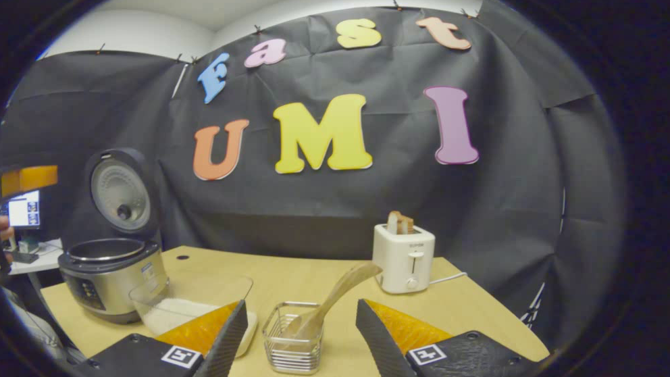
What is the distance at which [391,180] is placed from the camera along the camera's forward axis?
2.266 ft

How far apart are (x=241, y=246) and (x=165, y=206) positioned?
1.859 feet

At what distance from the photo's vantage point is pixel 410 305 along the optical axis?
0.421m

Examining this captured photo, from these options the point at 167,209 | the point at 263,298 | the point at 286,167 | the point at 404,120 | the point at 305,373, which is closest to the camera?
the point at 305,373

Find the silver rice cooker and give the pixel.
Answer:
[115, 280]

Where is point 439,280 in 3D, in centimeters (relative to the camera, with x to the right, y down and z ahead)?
(31.0, 27.3, 53.5)

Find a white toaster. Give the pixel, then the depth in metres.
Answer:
[406,260], 0.476 metres

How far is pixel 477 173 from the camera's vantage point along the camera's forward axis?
0.645 meters

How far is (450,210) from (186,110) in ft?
4.647

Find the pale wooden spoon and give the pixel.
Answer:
[340,294]

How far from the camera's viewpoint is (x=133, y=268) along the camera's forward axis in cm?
25.3

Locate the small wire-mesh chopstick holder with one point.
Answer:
(292, 345)

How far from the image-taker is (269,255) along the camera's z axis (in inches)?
32.12

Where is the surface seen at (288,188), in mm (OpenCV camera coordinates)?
(-164, -4, 788)

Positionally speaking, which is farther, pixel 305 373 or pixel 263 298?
pixel 263 298

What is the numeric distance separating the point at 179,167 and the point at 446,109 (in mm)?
1208

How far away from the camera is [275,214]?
79.0 centimetres

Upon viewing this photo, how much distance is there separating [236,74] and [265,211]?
849 millimetres

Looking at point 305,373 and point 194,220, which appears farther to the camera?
point 194,220

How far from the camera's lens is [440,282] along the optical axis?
20.69 inches

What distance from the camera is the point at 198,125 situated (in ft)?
3.195
